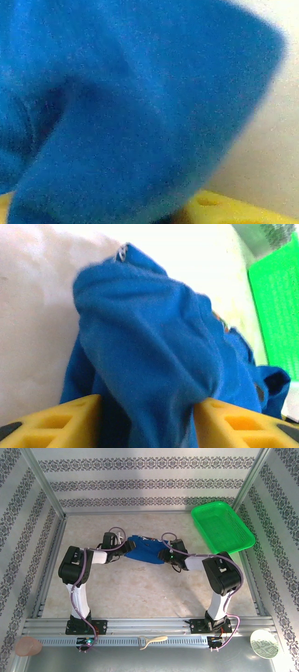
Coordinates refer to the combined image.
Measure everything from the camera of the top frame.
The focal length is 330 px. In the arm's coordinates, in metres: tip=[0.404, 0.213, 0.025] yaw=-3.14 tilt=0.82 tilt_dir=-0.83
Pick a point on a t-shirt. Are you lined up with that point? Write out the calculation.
T-shirt: at (49, 41)
Spot straight below the gripper: (136, 191)
Offset right in the image ≈ -0.001 m
Offset up in the image ≈ 0.042 m
Image right, in the arm's axes = (cos(yaw), sin(yaw)) = (cos(-3.14), sin(-3.14)) = (-1.000, -0.002)
Image up, in the arm's axes = (-sin(yaw), cos(yaw)) = (0.002, -1.000)
Move = offset right × image right + offset up × image up = -0.001 × (-1.000, -0.002) + 0.042 × (0.002, -1.000) = (0.001, -0.042) m
Goal = tip + move = (0.404, 0.213) + (0.001, -0.042) = (0.405, 0.171) m
Distance to move = √(0.001² + (-0.042)²) = 0.042 m
Lined up (within 0.02 m)? 0.042 ≥ 0.02, so no
